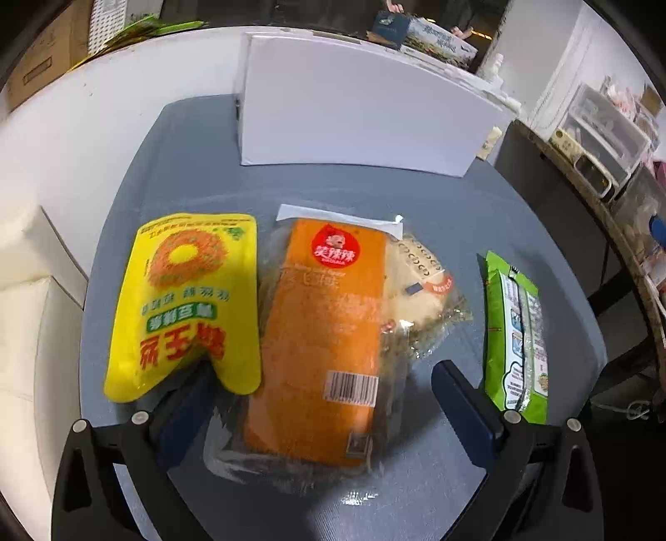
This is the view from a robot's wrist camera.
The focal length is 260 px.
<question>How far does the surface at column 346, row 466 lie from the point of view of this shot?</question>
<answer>I'd estimate 3.5 inches.</answer>
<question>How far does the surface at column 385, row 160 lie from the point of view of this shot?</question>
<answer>I'd estimate 9.5 inches.</answer>
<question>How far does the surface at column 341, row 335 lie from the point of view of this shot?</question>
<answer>I'd estimate 4.4 inches.</answer>
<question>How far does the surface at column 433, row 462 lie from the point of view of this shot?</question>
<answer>I'd estimate 4.3 inches.</answer>
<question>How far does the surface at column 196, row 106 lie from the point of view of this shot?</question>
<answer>I'd estimate 10.6 inches.</answer>
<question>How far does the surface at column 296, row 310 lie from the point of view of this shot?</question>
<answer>I'd estimate 4.6 inches.</answer>
